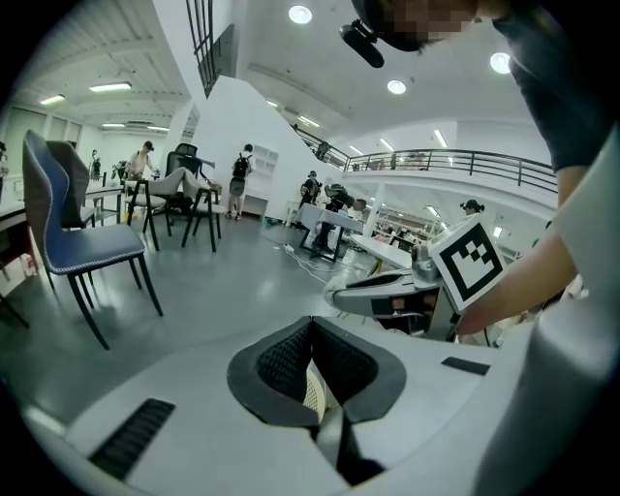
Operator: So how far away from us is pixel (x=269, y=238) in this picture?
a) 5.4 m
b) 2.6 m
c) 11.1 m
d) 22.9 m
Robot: b
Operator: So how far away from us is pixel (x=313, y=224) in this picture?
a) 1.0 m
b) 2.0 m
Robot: b
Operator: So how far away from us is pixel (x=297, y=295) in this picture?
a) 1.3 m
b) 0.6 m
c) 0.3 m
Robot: a
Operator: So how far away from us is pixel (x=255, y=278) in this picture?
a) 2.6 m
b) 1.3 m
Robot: b
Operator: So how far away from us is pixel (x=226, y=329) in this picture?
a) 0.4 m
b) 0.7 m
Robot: b
